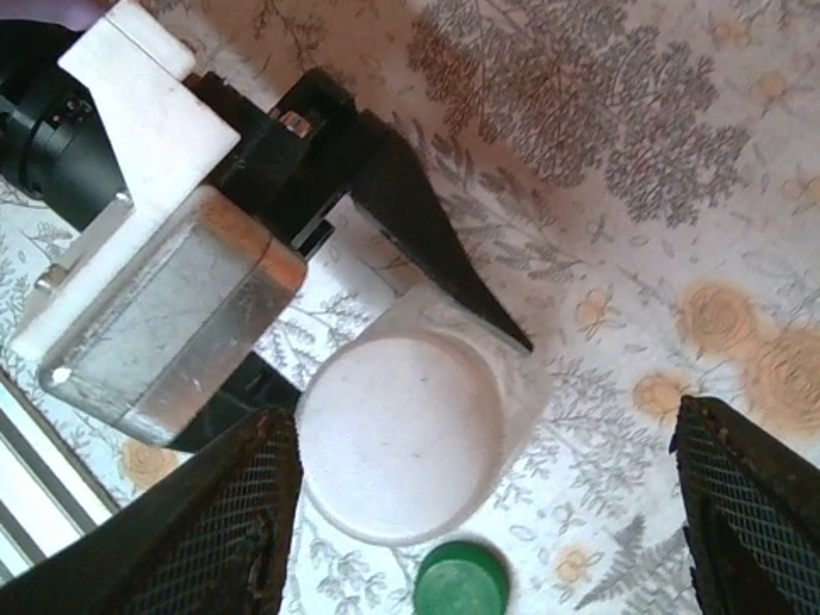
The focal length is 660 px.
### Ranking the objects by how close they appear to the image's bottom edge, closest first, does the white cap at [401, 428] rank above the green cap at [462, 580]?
no

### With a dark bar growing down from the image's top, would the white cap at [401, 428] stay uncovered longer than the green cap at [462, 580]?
no

